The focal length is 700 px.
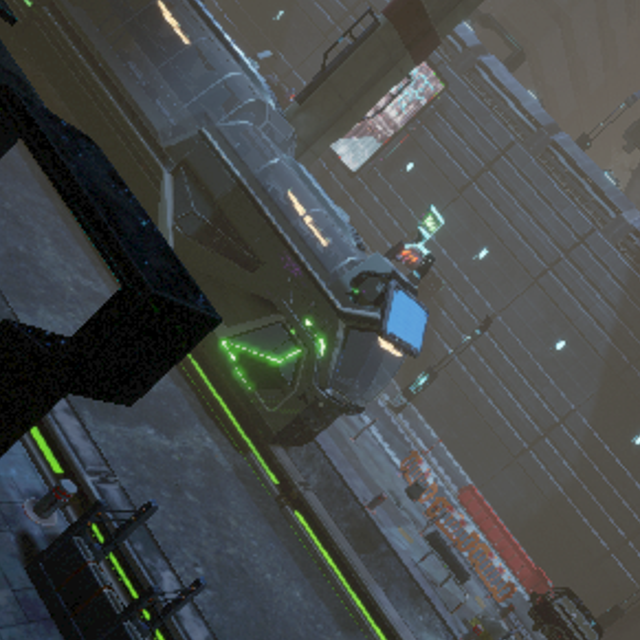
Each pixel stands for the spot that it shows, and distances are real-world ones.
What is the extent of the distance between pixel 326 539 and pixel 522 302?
64.5 ft

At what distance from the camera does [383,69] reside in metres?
24.6

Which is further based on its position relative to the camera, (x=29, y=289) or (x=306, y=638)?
(x=29, y=289)

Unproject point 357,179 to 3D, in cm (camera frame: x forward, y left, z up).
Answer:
(3840, -227, 691)

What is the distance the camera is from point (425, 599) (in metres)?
17.1

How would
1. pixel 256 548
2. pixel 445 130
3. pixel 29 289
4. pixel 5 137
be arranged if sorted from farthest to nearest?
pixel 445 130 > pixel 29 289 > pixel 256 548 > pixel 5 137

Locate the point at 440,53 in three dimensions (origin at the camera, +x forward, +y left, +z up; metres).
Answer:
(38.85, -6.62, 13.38)

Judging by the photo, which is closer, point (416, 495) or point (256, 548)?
point (256, 548)

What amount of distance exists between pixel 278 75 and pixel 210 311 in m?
36.7

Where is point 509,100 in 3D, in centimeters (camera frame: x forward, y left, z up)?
(3613, -959, 1065)

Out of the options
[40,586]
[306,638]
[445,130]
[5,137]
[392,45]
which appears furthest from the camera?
[445,130]

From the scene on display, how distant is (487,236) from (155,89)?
55.4 ft

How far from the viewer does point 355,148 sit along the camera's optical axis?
3888 centimetres

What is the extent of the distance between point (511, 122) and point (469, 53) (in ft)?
14.1

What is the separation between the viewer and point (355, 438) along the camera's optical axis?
22141 millimetres

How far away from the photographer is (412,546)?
62.5ft

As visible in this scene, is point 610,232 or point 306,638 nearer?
point 306,638

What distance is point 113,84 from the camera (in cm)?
2161

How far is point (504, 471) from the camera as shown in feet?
103

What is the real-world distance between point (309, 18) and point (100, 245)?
1489 inches

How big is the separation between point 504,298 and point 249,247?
18.2 metres

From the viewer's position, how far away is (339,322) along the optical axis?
1695 cm

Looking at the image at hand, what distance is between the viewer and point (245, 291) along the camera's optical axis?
1830cm
